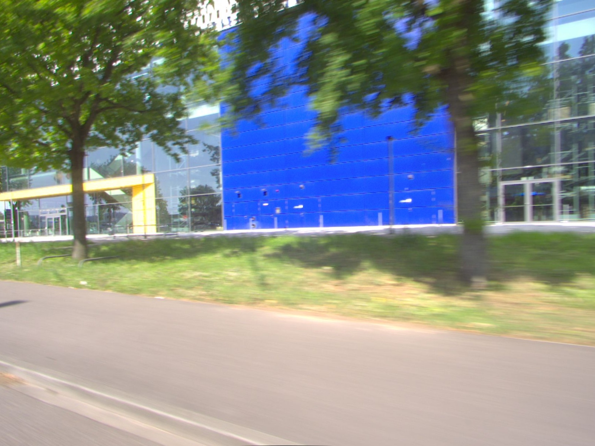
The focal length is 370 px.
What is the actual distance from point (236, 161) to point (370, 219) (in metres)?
11.3

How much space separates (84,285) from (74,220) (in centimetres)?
498

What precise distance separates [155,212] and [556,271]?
30.5 metres

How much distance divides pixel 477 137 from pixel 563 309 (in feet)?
10.1

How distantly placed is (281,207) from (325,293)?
20.2 meters

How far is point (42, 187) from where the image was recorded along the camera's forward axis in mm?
39351

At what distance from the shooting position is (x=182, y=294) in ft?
22.4

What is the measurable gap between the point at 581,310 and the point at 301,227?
2092 cm

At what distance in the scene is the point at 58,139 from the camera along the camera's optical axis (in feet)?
42.6

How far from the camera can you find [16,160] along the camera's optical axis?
465 inches

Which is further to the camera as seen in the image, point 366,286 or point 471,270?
point 366,286

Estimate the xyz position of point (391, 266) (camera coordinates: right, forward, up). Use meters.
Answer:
(2.29, 9.03, -1.03)

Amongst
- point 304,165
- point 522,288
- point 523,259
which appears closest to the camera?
point 522,288

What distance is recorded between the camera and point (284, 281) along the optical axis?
308 inches

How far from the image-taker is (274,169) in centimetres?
2690

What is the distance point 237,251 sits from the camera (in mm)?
12495

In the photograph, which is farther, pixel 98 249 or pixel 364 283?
pixel 98 249

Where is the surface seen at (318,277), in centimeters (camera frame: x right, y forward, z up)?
(47, 814, -116)

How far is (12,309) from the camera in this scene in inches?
244

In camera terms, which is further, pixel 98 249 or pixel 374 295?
pixel 98 249

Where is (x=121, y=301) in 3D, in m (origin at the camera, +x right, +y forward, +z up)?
(-3.29, 6.68, -1.41)

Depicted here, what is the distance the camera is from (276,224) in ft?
87.8

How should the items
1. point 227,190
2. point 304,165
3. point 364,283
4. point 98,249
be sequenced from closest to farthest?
point 364,283
point 98,249
point 304,165
point 227,190
